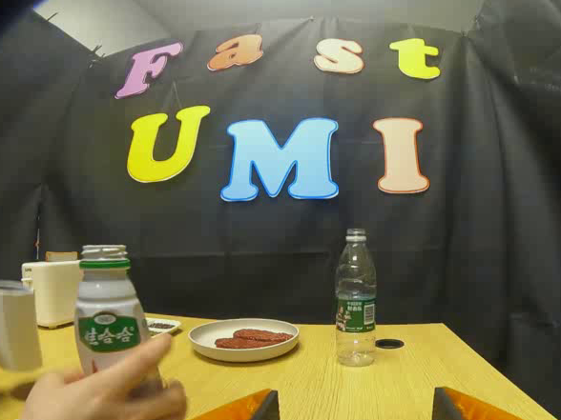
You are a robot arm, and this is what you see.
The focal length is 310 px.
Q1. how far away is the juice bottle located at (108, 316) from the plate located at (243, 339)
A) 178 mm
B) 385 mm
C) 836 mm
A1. B

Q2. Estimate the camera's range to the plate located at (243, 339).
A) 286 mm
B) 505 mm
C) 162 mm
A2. B

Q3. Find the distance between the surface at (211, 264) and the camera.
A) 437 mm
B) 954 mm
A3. B

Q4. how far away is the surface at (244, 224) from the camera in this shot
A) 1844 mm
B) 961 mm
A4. B

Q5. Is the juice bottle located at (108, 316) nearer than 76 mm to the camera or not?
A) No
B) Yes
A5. A

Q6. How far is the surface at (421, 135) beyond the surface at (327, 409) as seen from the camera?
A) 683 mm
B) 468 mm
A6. A

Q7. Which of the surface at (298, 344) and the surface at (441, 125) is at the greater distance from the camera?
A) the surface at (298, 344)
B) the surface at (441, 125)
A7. B

